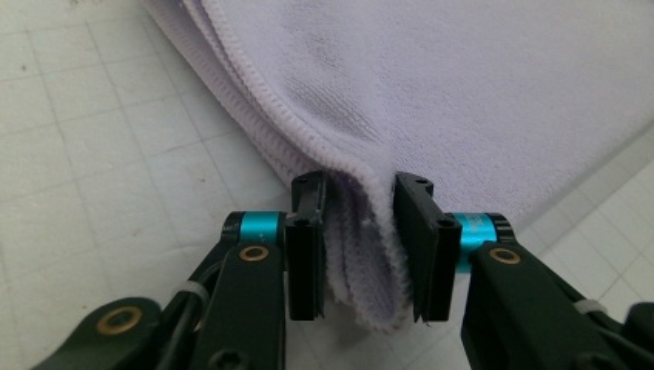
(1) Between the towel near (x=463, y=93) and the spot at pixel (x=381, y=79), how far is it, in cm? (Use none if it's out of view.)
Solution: Roughly 4.3 centimetres.
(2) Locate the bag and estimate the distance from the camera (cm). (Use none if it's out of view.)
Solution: none
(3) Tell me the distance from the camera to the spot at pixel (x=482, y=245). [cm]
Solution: Roughly 7.2 centimetres.
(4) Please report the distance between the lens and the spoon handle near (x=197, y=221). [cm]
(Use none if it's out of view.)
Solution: none
